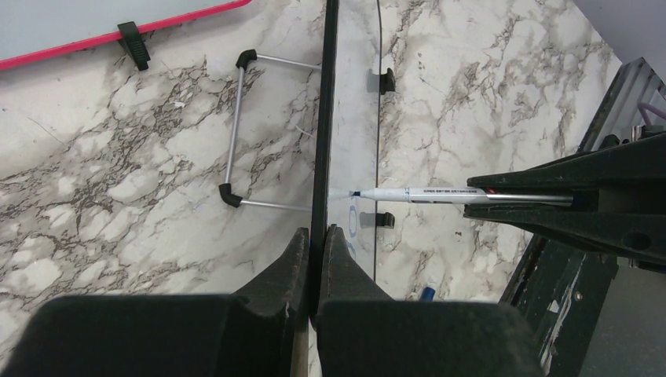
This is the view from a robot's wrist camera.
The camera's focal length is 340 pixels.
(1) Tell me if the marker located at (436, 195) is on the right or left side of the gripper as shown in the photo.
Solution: right
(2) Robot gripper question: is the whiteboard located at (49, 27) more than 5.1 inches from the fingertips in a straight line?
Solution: yes
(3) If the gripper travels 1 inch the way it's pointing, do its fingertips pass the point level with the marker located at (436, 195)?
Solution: no
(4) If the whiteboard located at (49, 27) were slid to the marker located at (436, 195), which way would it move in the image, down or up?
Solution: down
